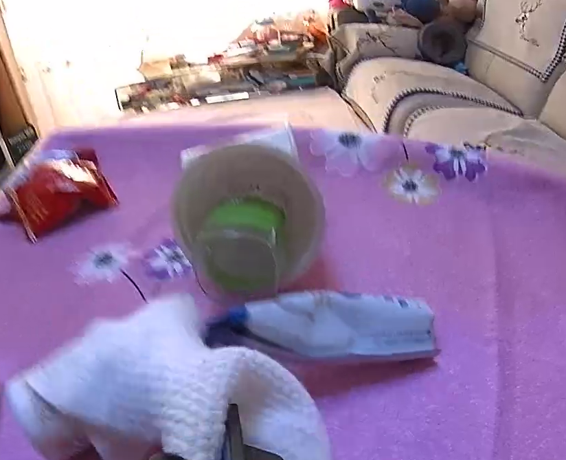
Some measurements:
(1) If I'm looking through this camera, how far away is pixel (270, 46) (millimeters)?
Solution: 2473 mm
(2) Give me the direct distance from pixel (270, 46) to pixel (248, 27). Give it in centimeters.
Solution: 29.8 cm
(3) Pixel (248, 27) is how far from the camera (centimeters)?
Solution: 262.1 cm
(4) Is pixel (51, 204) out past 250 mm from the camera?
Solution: yes
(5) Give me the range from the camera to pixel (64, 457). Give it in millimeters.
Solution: 155 mm
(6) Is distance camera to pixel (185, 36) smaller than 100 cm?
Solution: no
